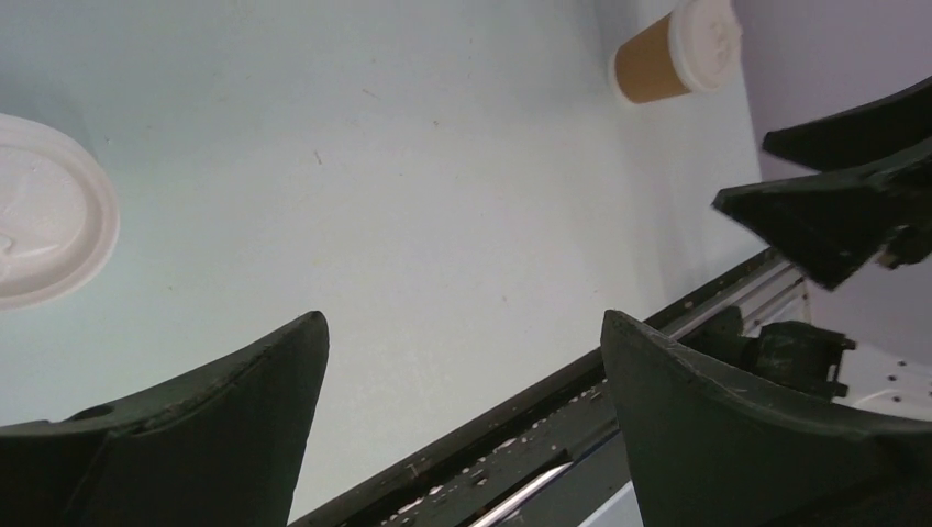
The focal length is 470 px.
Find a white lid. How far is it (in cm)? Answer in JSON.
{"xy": [59, 216], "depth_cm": 23.6}
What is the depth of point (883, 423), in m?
0.062
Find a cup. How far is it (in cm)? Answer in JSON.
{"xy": [677, 60], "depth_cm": 42.8}
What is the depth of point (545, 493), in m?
0.444
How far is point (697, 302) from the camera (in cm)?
59.1
